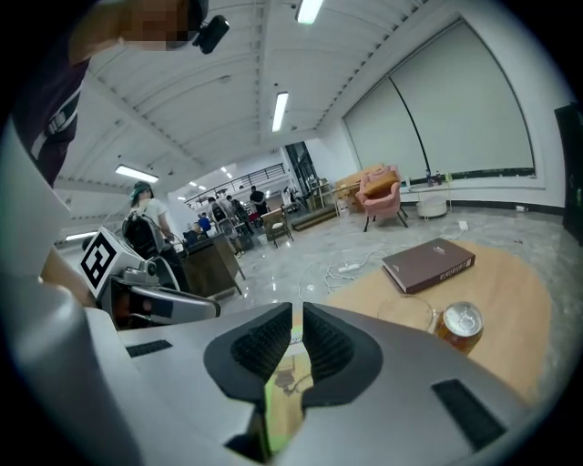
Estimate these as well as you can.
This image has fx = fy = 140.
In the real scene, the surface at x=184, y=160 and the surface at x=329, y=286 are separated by 4.04 m, point to point.
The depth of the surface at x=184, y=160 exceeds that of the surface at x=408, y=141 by 0.65 m.
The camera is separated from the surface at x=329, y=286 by 1.17 m.
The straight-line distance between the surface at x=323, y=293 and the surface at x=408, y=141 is 3.16 m.
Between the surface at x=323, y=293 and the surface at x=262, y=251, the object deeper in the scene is the surface at x=262, y=251.
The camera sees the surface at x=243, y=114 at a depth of 2.24 m.
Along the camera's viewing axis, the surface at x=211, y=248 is 1.44 m out.
